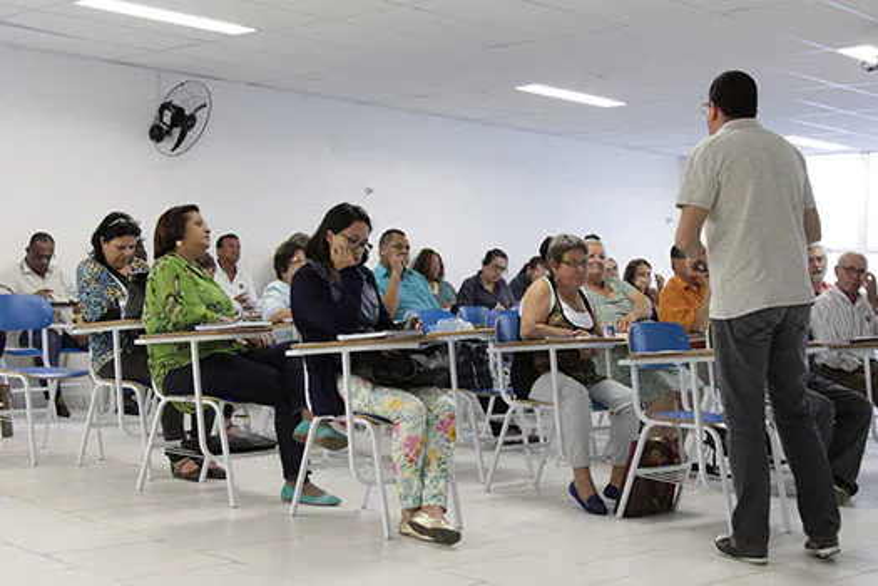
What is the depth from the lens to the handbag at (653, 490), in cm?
458.2
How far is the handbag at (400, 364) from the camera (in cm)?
425.0
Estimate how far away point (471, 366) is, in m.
5.918
